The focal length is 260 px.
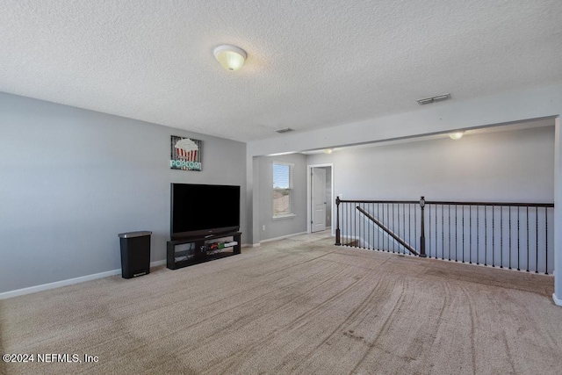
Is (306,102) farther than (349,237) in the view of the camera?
No

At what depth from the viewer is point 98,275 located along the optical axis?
153 inches

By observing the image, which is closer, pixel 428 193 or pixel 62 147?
pixel 62 147

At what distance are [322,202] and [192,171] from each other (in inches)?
181

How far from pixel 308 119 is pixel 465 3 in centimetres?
276

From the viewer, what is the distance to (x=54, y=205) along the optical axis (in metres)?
3.50

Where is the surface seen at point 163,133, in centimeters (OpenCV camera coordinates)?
(-210, -96, 466)

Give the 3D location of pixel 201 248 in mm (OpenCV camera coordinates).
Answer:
(-1481, 1146, 4852)

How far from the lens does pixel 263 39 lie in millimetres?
2064

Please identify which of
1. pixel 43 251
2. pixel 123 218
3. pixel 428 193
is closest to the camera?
pixel 43 251

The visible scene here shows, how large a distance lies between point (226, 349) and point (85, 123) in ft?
12.1

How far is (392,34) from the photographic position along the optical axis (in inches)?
78.5

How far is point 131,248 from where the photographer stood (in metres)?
3.88

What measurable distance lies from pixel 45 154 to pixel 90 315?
2238mm

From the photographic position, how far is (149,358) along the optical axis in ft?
6.58

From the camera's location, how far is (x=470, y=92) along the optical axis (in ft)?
10.3

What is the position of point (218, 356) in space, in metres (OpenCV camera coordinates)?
(-0.49, 1.31, 2.03)

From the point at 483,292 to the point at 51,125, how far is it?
238 inches

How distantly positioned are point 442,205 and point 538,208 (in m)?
1.57

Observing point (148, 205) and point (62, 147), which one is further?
point (148, 205)

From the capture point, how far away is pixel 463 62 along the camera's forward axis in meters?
2.43

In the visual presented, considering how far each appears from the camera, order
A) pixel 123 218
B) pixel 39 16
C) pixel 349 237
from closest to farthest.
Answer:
pixel 39 16 → pixel 123 218 → pixel 349 237

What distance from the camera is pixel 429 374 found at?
1808 mm
